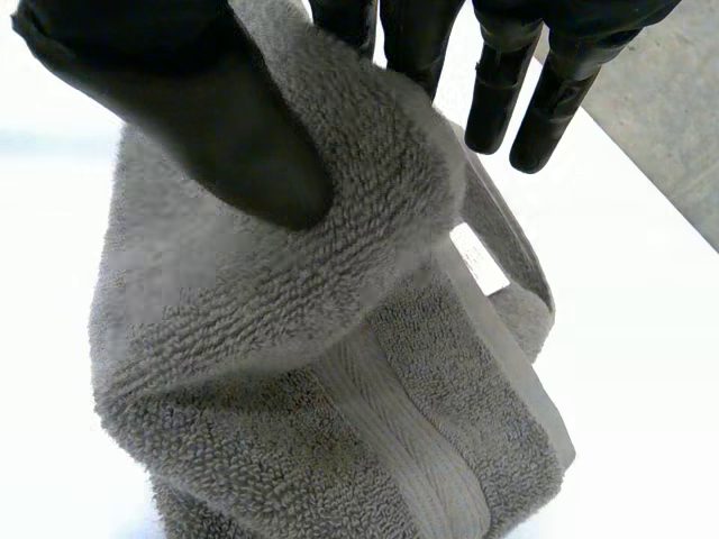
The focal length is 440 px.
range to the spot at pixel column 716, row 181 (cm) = 56.5
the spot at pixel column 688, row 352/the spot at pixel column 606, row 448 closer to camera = spot at pixel column 606, row 448
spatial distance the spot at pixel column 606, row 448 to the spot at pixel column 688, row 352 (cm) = 15.7
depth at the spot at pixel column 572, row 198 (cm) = 50.8
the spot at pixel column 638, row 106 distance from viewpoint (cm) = 64.0
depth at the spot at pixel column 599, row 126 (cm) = 68.7
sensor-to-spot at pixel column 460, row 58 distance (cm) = 63.3
